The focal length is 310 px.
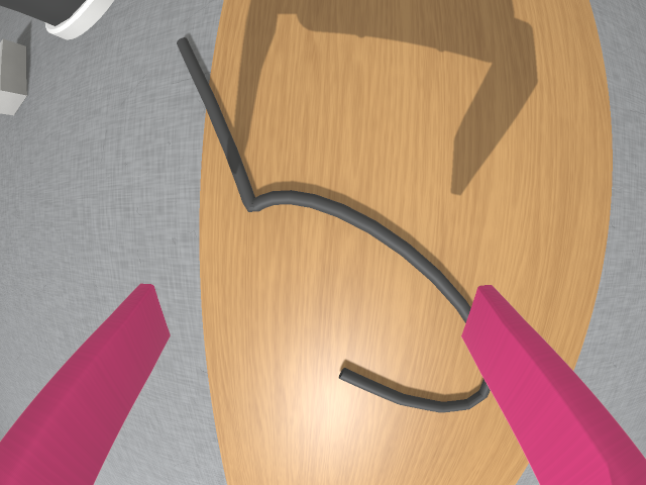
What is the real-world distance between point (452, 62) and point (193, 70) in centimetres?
13.5

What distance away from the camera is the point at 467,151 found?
133mm

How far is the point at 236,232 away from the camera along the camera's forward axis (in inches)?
6.04

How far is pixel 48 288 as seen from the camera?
0.605 ft

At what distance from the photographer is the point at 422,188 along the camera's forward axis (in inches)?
5.46

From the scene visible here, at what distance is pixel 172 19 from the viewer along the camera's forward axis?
0.140 meters

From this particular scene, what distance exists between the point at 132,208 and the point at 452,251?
0.596 ft

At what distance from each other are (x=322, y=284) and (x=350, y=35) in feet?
0.421

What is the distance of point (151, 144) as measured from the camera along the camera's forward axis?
153 mm

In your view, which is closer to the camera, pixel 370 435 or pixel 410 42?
pixel 410 42

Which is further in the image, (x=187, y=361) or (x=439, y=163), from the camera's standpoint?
(x=187, y=361)

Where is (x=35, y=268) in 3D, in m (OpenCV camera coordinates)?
(-0.252, 0.023, 0.184)

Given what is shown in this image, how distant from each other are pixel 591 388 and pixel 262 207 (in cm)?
25.1

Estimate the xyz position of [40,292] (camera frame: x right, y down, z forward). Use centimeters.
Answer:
(-25.1, 4.4, 18.7)

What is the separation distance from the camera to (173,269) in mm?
162

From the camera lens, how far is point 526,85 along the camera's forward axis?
4.81 inches

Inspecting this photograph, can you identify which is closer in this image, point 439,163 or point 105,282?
point 439,163
